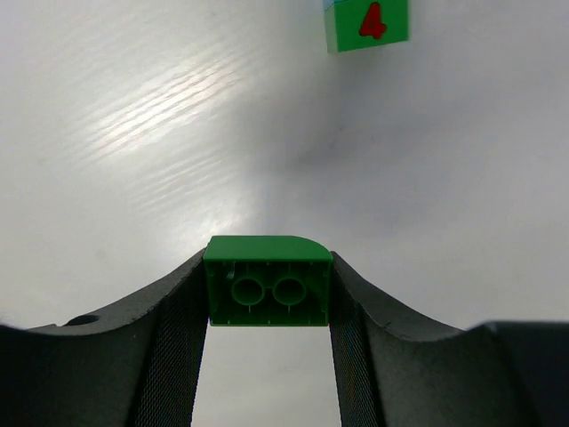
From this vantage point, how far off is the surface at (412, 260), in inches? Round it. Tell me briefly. 9 inches.
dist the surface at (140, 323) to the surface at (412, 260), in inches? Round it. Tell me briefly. My estimate is 8 inches.
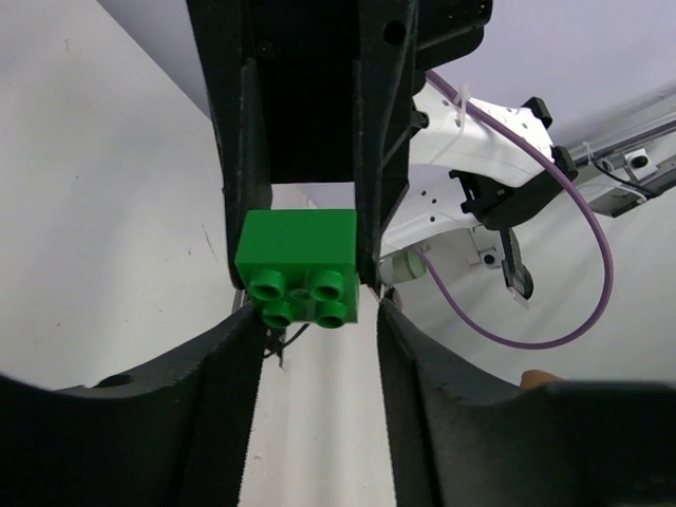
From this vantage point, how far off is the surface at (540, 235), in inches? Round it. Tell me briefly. 46 inches.
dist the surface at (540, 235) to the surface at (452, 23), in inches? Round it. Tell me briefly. My estimate is 42 inches.
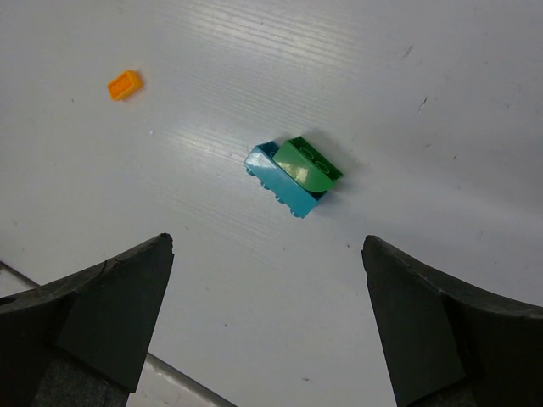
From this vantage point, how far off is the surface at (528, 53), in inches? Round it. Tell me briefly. 8 inches.
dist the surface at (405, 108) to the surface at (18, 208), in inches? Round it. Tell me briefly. My estimate is 19 inches.
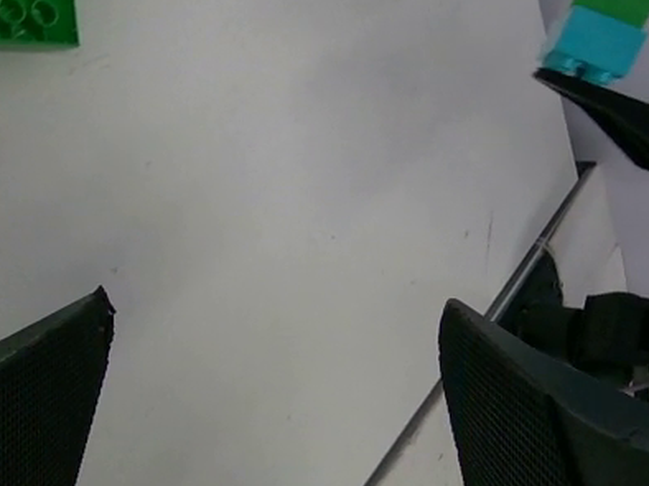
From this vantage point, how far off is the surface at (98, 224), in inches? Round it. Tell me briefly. 14 inches.
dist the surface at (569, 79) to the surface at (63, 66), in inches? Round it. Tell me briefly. My estimate is 10 inches.
